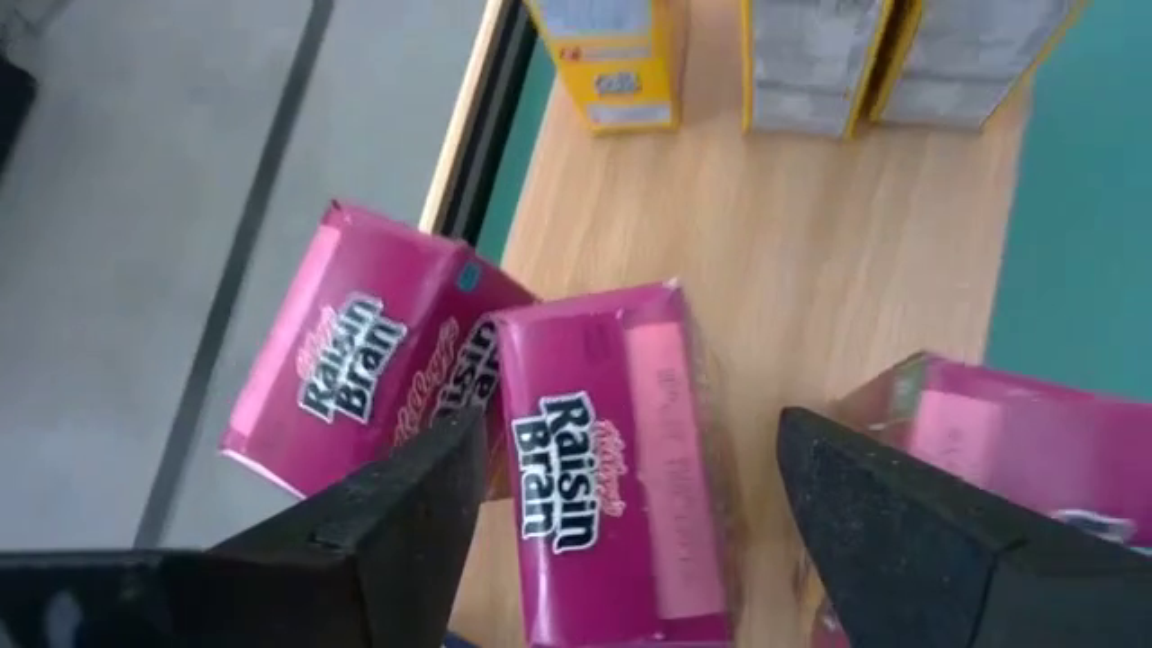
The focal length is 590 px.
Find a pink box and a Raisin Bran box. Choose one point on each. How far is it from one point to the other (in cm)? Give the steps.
Pink box: at (1041, 441), depth ≈ 9.4 cm
Raisin Bran box: at (618, 531), depth ≈ 11.0 cm
Difference across the image ≈ 7.1 cm
Depth difference = 11.0 - 9.4 = 1.6 cm
Distance = √(difference across the image² + depth difference²) = √(7.1² + 1.6²) = 7.3 cm
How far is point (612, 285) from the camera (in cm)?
25.0
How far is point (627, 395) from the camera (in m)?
0.115
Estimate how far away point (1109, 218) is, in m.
0.243
